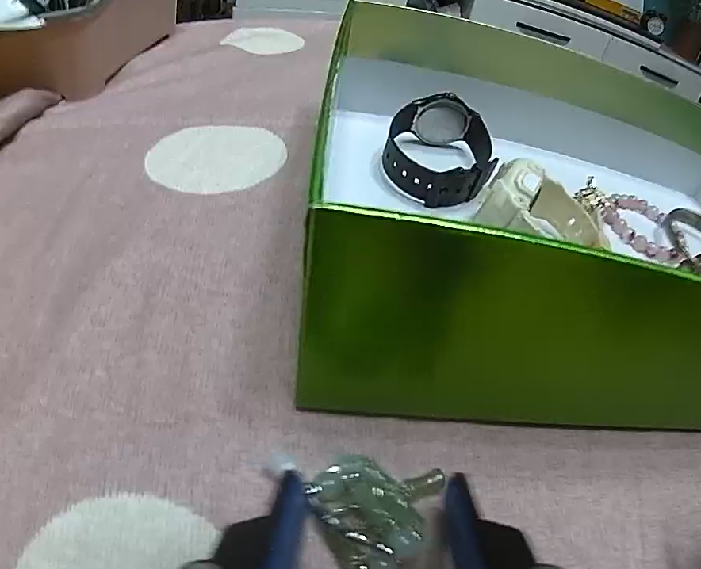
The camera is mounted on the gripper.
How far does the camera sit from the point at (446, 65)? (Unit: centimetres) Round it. 26
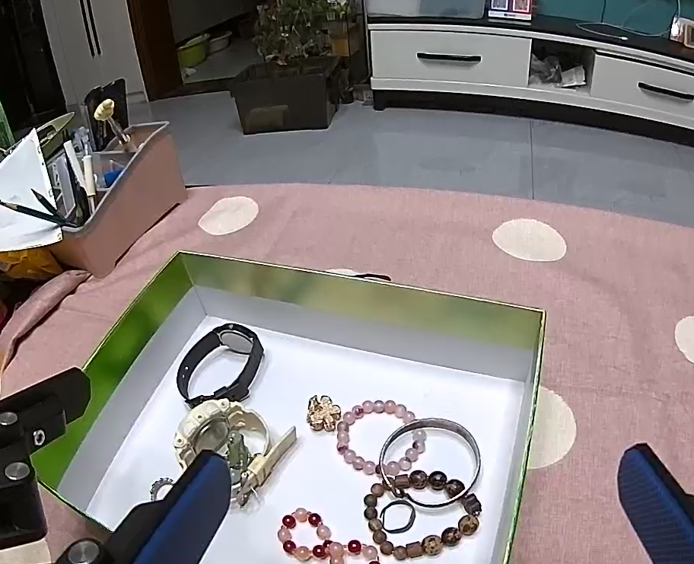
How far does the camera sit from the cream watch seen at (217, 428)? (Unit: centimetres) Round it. 29
